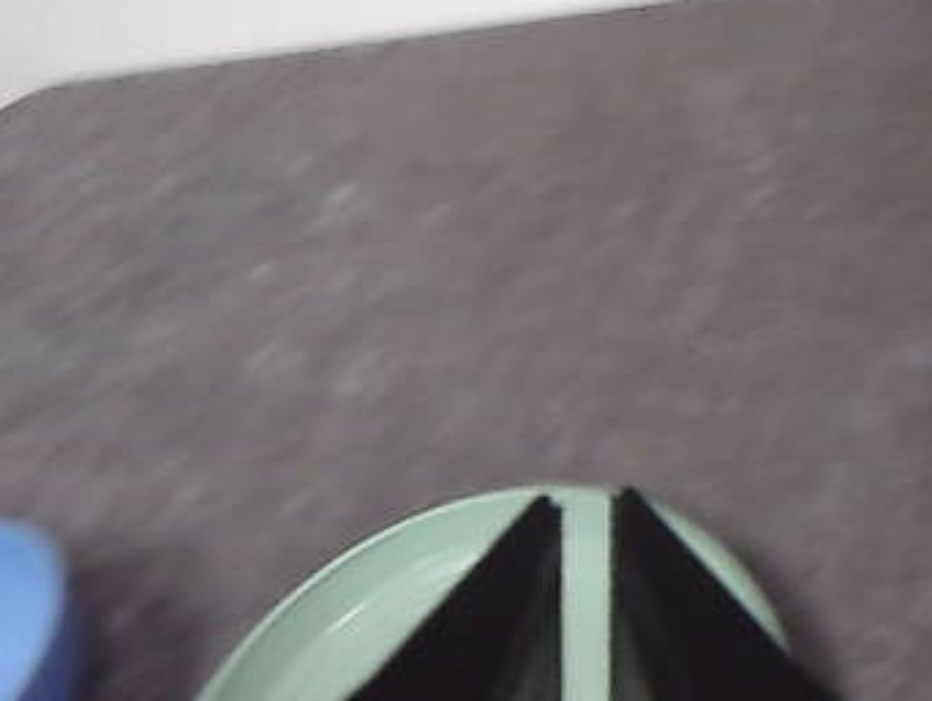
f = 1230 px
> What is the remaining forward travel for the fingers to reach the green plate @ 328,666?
About 237 millimeters.
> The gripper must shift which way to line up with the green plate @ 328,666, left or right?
Left.
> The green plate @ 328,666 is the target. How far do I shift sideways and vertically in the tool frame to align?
Left: 87 millimeters / down: 218 millimeters.
